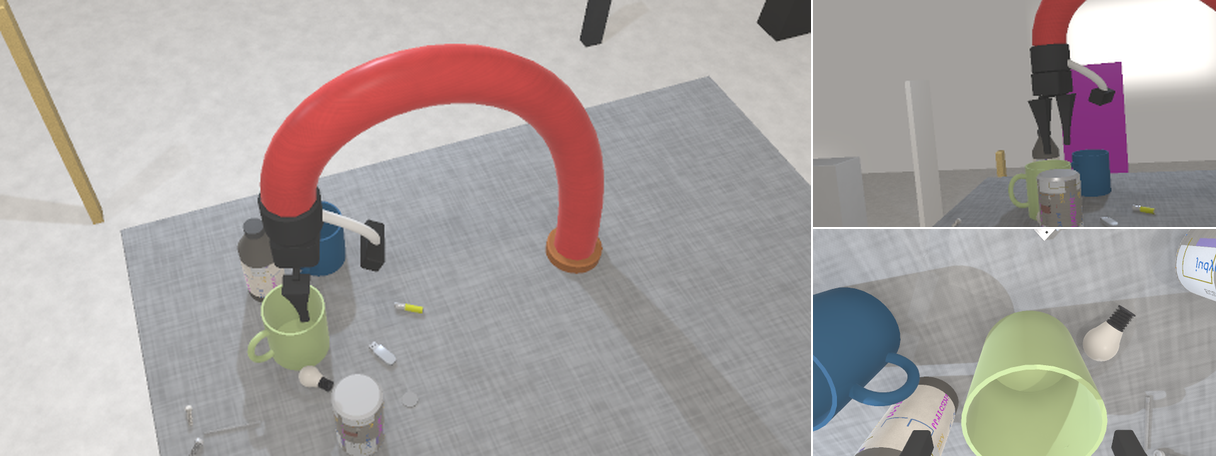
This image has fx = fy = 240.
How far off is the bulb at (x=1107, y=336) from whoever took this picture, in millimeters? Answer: 203
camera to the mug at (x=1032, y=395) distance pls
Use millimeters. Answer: 247
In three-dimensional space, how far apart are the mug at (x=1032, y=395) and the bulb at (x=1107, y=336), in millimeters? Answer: 95
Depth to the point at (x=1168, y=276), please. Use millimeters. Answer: 206
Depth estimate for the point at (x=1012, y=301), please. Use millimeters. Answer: 218
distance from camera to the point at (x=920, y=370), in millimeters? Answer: 251
